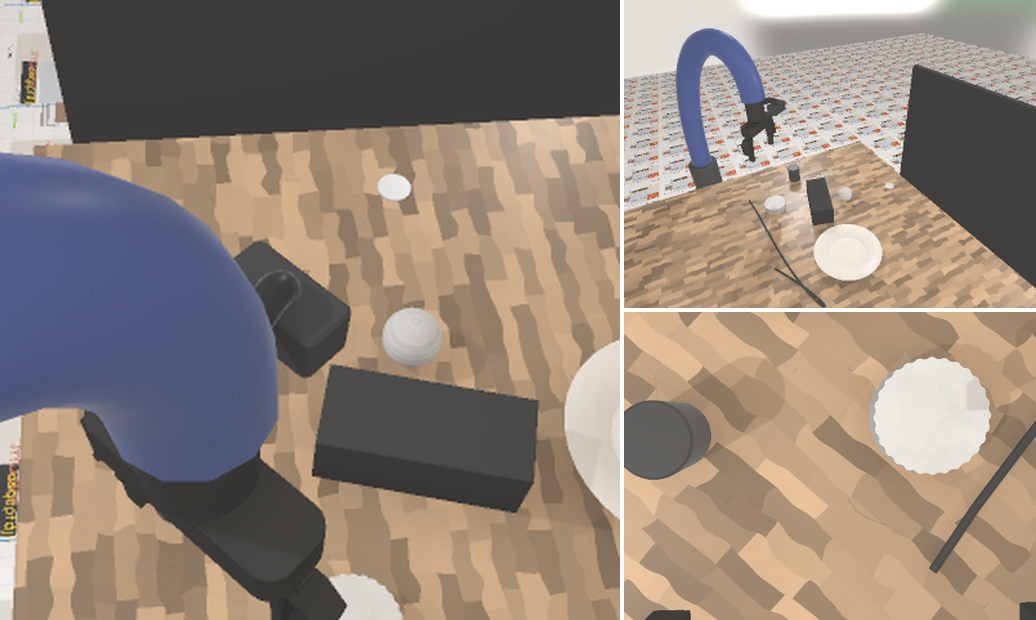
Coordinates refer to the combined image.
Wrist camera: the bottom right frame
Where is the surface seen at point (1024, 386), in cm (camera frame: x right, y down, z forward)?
(10.4, -4.3, 26.1)

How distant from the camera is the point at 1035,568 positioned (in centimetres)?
27.3

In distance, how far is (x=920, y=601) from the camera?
27.1 cm

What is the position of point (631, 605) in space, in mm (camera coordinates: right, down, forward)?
(-108, 76, 261)

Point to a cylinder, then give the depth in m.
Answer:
(661, 438), 0.207 m

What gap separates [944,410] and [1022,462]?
2.31 inches

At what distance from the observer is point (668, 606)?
0.262 m

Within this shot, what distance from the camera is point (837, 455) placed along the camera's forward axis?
0.848ft

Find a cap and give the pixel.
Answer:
(930, 416)

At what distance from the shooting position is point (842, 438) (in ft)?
0.845

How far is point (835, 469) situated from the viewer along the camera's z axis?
259mm

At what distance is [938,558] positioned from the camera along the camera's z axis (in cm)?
26.4

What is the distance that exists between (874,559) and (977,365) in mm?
118

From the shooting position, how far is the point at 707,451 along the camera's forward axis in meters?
0.254
